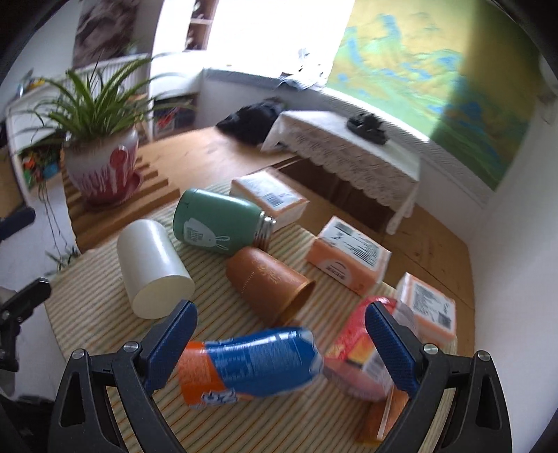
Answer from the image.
Can you estimate how long the brown cup seen at [276, 291] is? Reply in plain English.

It's about 101 millimeters long.

Is the breadth of the green cup seen at [221, 224] smaller than 200 millimeters?

yes

How far would I have to move to get from the brown cup seen at [276, 291] to the green cup seen at [221, 224] in a straight line? Reply in plain English.

Roughly 105 millimeters in a straight line.

How wide is the brown cup seen at [276, 291], for grasping purposes? Reply in plain English.

I'd put it at 58 millimeters.

